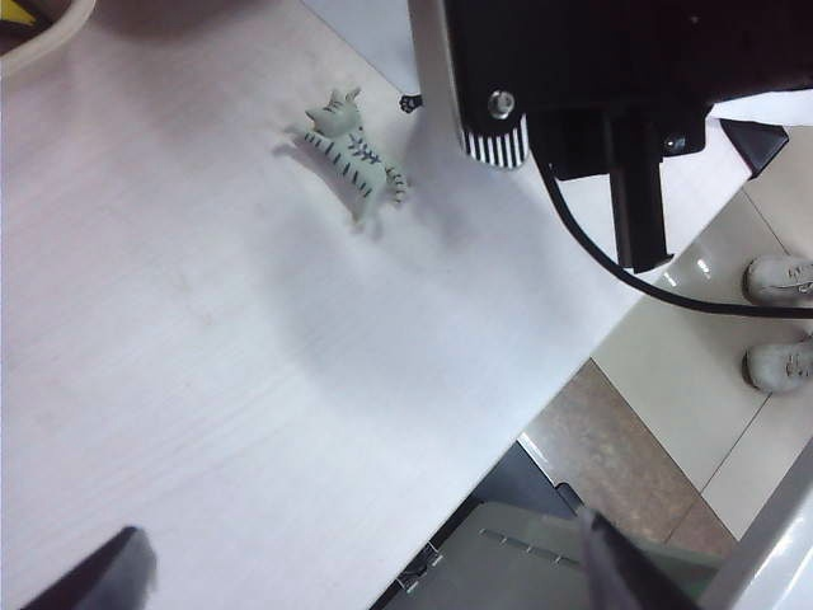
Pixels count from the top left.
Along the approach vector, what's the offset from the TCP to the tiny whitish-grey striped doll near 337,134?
0.195 m.
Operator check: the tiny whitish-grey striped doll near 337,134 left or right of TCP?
Left.
